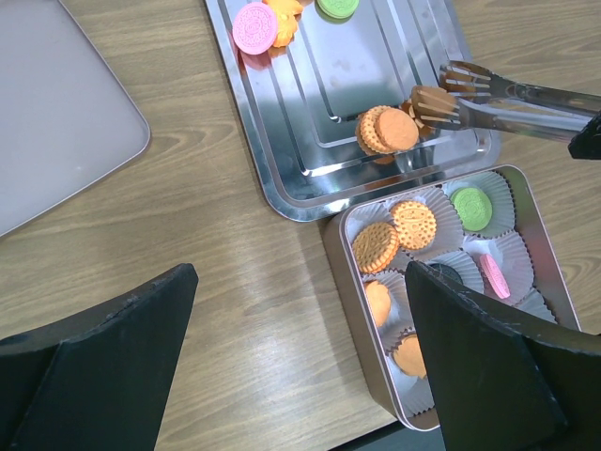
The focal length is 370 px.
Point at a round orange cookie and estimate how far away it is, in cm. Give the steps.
Location: (414, 218)
Endpoints: (408, 201), (422, 248)
Size in the image = sqrt((422 - 408)**2 + (248 - 201)**2) = 49 px
True size ~ 4.7 cm
Depth = focal length * true size / size in the image = 370 * 4.7 / 49 = 35.5 cm
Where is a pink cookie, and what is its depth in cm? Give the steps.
Location: (255, 23)
Endpoints: (233, 28), (277, 28)
Size in the image = 277 - 233 = 44 px
True size ~ 4.1 cm
Depth = focal length * true size / size in the image = 370 * 4.1 / 44 = 34.5 cm
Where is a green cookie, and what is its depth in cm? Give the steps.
Location: (472, 204)
Endpoints: (464, 187), (483, 228)
Size in the image = sqrt((483 - 464)**2 + (228 - 187)**2) = 45 px
True size ~ 4.5 cm
Depth = focal length * true size / size in the image = 370 * 4.5 / 45 = 37.0 cm
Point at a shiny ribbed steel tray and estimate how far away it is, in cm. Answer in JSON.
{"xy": [341, 69], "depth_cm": 37.2}
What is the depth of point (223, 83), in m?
0.344
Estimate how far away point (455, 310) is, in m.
0.102
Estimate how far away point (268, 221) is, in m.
0.336
